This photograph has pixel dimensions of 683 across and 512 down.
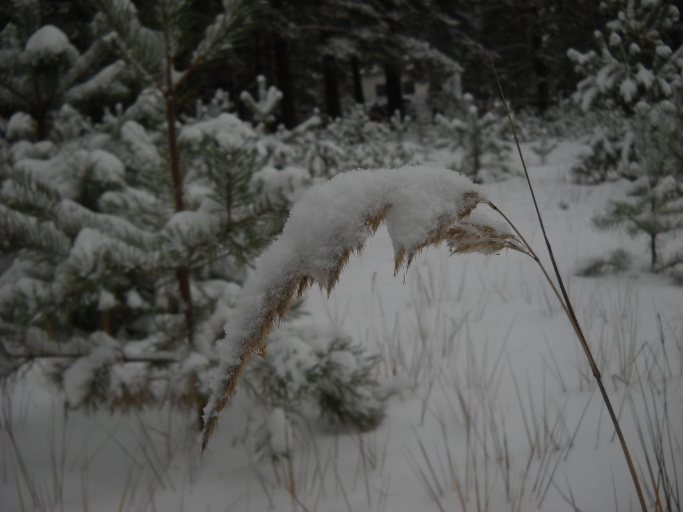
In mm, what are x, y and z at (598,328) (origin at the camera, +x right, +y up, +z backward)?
(1198, -337, -1967)

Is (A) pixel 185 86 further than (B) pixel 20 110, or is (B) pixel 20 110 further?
(B) pixel 20 110

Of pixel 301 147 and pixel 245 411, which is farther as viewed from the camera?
pixel 301 147

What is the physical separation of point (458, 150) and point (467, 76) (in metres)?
14.6

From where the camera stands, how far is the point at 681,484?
992 millimetres

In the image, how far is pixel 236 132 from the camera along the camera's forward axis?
1621mm

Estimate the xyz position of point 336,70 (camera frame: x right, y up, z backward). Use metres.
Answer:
(-0.18, 7.09, -16.11)

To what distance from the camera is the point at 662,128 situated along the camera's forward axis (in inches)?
101

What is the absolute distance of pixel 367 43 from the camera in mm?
10945

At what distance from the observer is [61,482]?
127 centimetres

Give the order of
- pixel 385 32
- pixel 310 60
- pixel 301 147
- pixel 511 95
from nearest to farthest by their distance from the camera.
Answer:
pixel 301 147 < pixel 385 32 < pixel 310 60 < pixel 511 95

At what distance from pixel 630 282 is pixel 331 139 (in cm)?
773

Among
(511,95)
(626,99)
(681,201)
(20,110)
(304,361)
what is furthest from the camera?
(511,95)

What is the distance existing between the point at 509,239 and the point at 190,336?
50.0 inches

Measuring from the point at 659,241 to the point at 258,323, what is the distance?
2906mm

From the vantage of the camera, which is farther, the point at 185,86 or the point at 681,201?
the point at 681,201

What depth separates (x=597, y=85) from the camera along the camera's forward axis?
5.65 meters

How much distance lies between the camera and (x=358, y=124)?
8984 millimetres

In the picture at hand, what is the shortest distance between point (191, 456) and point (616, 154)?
635 centimetres

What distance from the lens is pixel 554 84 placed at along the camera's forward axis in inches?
771

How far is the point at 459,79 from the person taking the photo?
51.6 ft

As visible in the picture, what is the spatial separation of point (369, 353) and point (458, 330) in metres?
0.48

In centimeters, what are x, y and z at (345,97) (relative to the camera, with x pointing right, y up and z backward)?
(24, 897, -2384)
